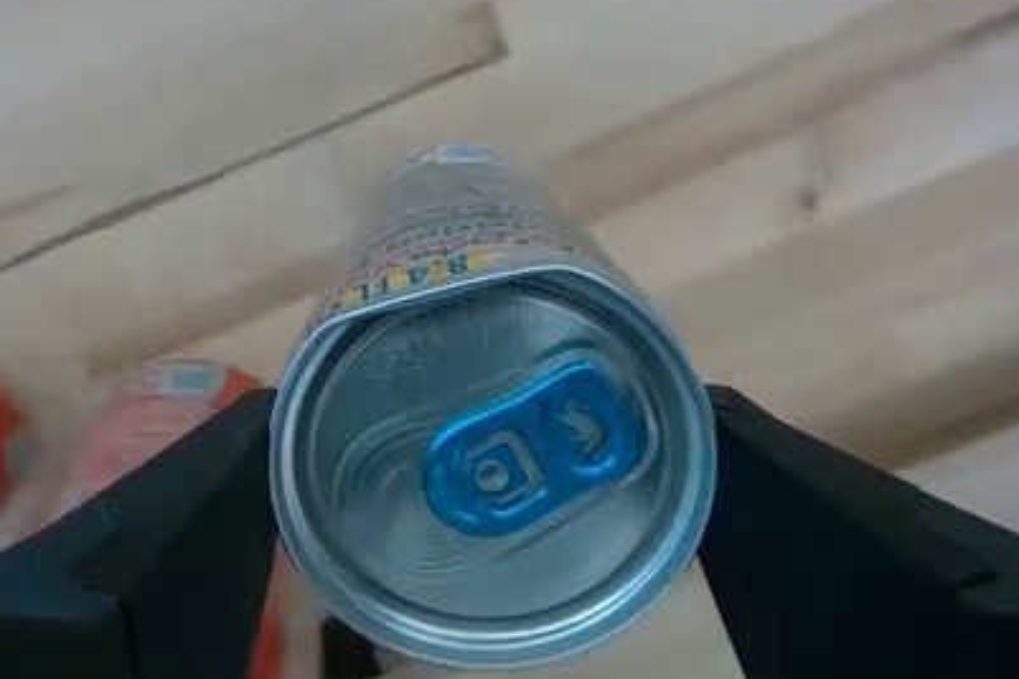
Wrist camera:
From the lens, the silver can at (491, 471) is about 96 mm away.
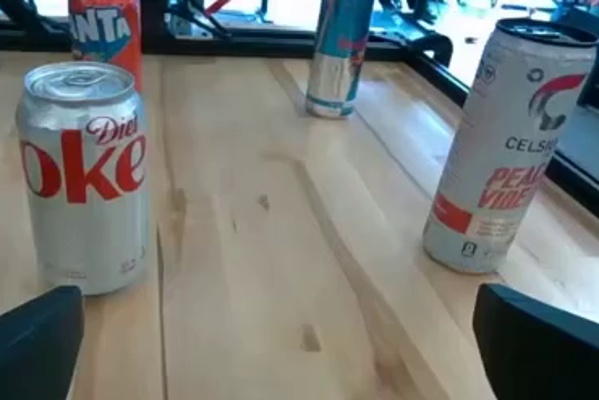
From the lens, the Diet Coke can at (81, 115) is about 252 mm away.
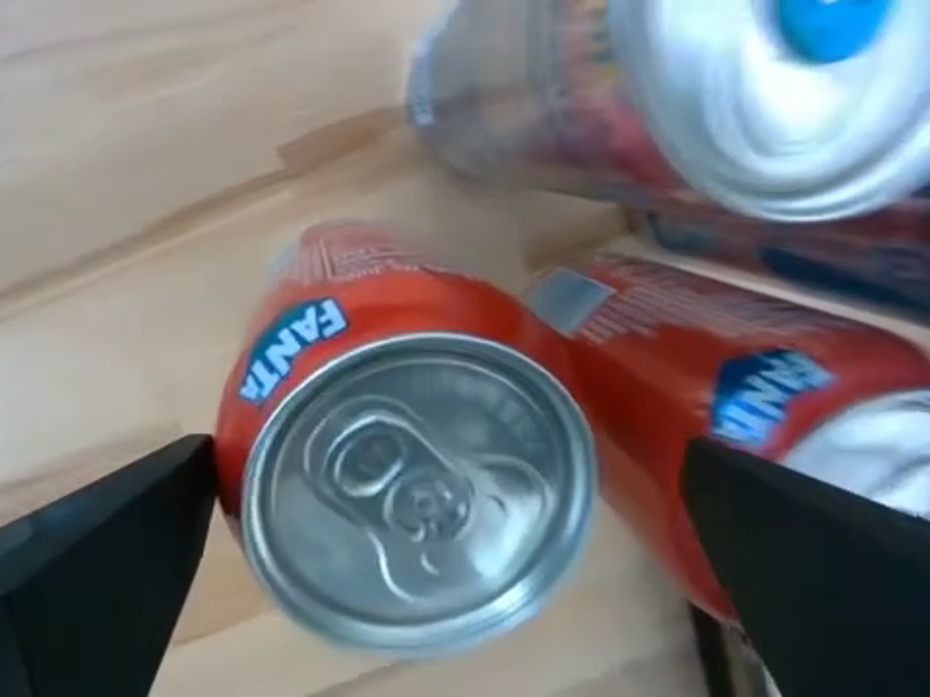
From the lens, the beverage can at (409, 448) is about 90 mm away.
